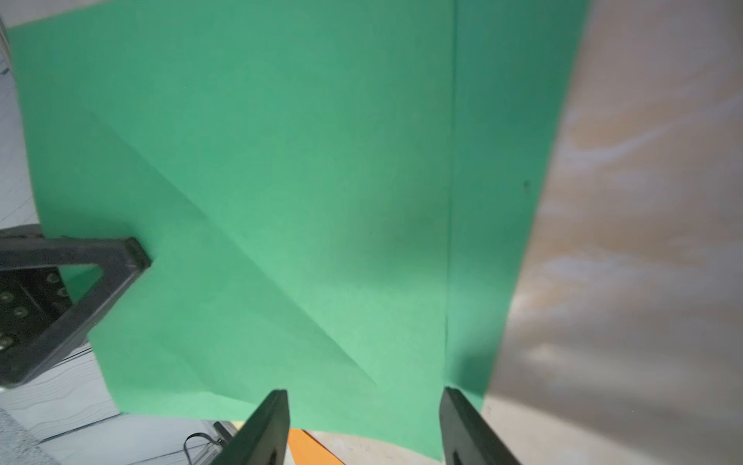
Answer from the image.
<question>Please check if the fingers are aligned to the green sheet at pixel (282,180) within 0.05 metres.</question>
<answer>no</answer>
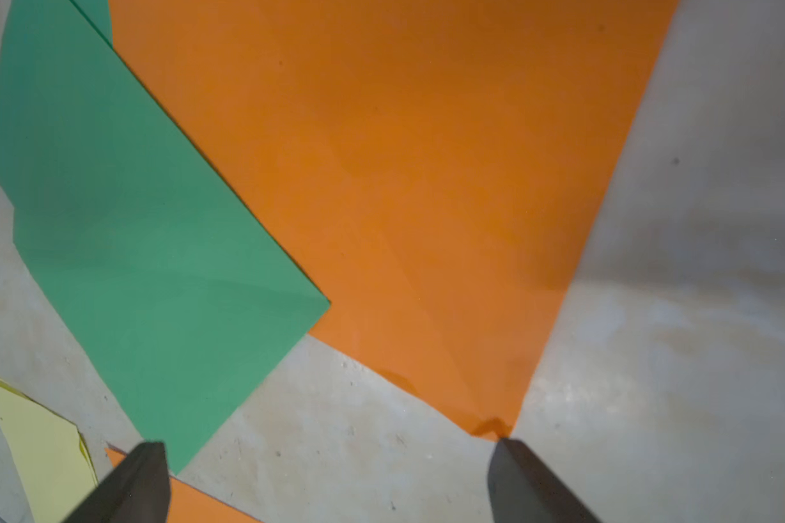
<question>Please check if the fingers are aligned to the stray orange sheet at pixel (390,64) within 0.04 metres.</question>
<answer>no</answer>
